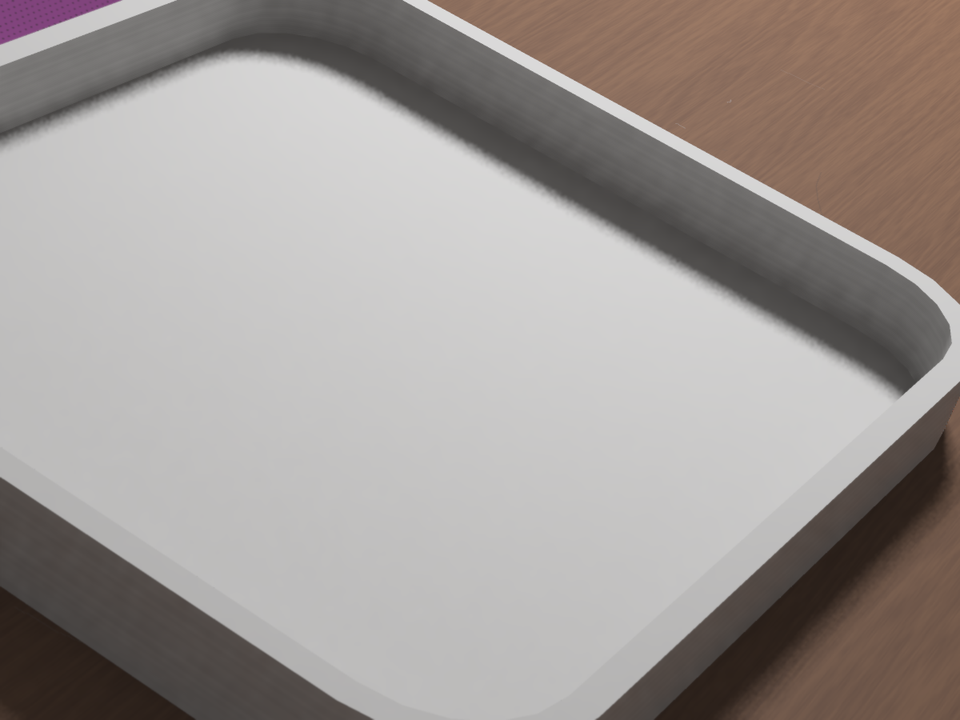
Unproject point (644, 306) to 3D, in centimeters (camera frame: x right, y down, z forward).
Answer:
(4.2, -1.4, 66.2)

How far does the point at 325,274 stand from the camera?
63.1cm

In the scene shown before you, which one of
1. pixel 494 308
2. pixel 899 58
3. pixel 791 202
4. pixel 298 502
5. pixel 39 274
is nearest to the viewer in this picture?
pixel 298 502

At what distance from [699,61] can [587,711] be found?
357mm

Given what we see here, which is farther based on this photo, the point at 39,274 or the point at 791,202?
the point at 791,202

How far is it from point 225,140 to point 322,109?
3.9 centimetres

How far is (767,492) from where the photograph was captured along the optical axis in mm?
606

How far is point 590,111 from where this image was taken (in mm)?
703

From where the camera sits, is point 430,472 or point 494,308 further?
point 494,308

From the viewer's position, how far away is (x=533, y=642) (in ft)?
1.75

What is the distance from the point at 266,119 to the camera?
68.8 centimetres

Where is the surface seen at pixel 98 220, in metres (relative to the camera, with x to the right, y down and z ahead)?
(-0.092, -0.034, 0.623)

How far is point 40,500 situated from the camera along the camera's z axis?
494mm

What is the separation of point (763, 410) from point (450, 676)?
0.490 feet

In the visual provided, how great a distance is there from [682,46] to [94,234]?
10.06 inches

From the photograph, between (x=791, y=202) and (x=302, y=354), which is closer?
(x=302, y=354)

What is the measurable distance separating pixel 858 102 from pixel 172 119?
0.795 feet

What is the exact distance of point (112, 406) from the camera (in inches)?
22.12

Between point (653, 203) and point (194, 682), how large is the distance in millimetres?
259

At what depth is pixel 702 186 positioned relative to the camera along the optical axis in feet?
2.27

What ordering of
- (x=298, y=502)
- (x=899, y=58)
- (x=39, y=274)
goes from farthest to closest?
1. (x=899, y=58)
2. (x=39, y=274)
3. (x=298, y=502)

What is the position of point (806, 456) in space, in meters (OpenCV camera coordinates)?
(0.079, 0.023, 0.624)

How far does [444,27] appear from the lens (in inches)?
28.29
